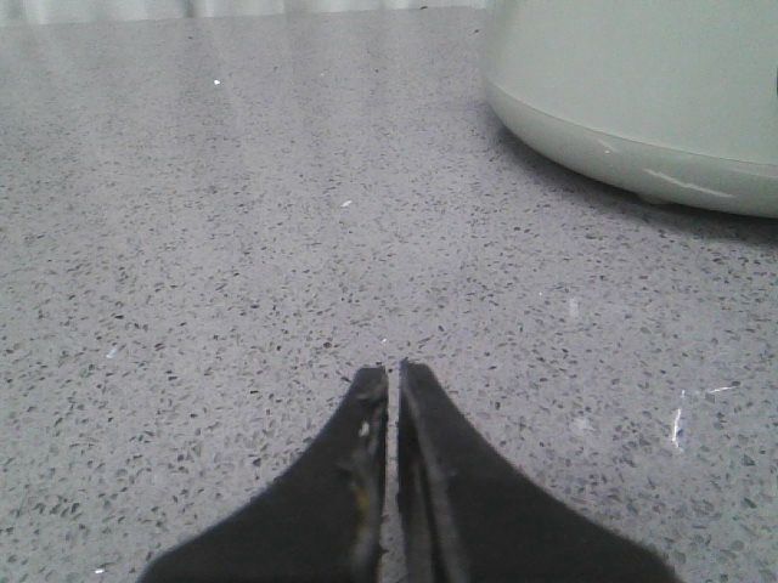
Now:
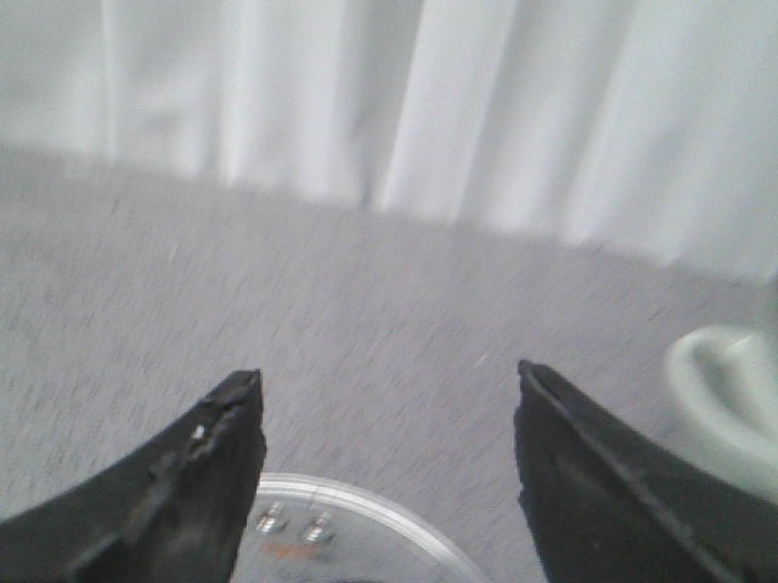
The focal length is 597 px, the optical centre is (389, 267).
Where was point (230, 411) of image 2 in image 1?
on the gripper
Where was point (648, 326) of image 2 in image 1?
[485, 29]
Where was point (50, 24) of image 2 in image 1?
out of view
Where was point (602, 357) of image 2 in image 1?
[445, 50]
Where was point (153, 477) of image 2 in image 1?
on the gripper
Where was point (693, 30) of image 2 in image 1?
out of view
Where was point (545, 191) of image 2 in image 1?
out of view
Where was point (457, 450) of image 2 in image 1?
[316, 112]
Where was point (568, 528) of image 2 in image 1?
on the gripper
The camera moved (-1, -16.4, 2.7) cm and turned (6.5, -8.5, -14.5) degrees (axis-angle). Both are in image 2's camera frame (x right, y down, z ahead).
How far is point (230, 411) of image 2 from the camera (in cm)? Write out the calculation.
In image 1: it moves with the camera, so can't triangulate
Estimated depth ~ 9.1 cm
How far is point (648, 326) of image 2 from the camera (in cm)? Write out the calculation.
In image 1: (485, 29)
Lens distortion: small
With the camera's turn undone = (485, 29) rotated by (-6.5, 8.5, 14.5) degrees = (622, 138)
Shift in y = 138 - 326 = -188 px
Pixels from centre = 138 - 267 = -129 px
Depth = (focal length * move down - pixels from centre * move ahead) / shift = (597 * (-16.4) - (-129) * 2.7) / (-188) = (-9790.8 - (-348.3)) / (-188) = -9442.5 / (-188) = 50.2 cm
